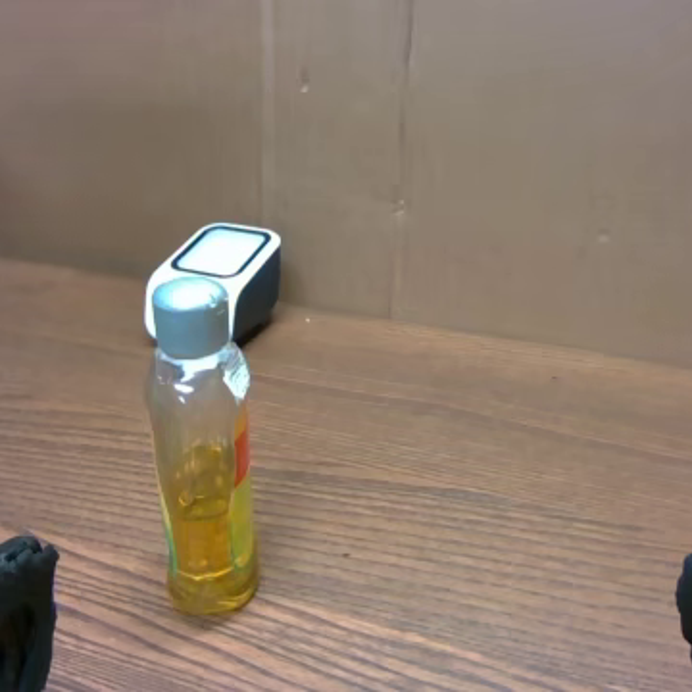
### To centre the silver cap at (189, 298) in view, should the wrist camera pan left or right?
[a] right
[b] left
[b] left

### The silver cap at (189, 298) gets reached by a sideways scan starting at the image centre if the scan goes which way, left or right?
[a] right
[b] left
[b] left

